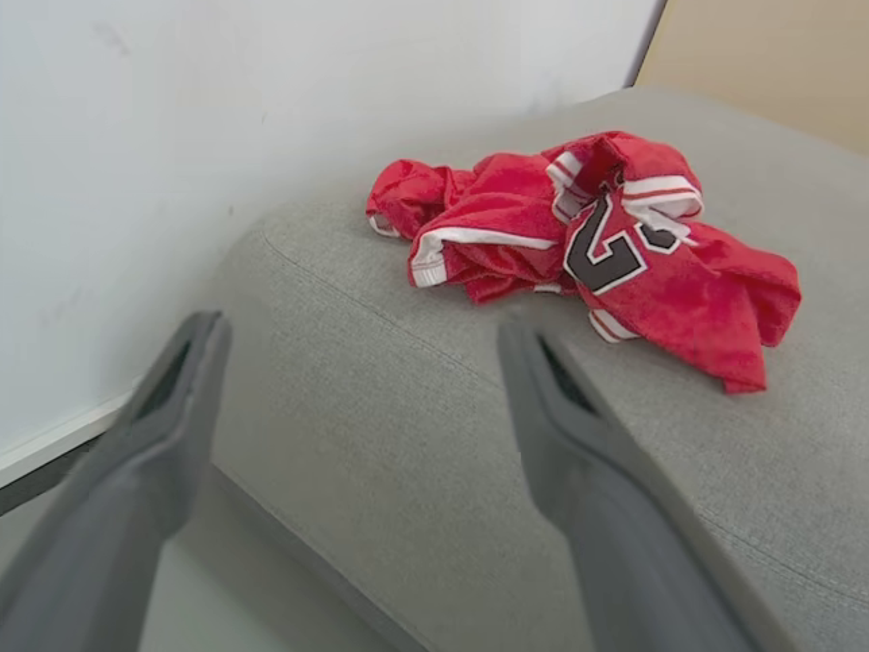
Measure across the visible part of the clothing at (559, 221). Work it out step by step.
Real size ≈ 30.9 cm
Opposite edges: (391, 165), (800, 303)
Size in the image = √((800 − 391)² + (303 − 165)²) = 432 px
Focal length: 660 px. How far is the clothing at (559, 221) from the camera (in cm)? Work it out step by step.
Depth = focal length × real size ÷ size in the image = 660 × 30.9 ÷ 432 = 47.2 cm
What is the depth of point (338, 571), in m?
0.54
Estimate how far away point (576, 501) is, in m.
0.08
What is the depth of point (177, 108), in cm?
58.4
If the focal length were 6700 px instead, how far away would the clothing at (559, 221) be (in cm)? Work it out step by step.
Depth = focal length × real size ÷ size in the image = 6700 × 30.9 ÷ 432 = 479.2 cm
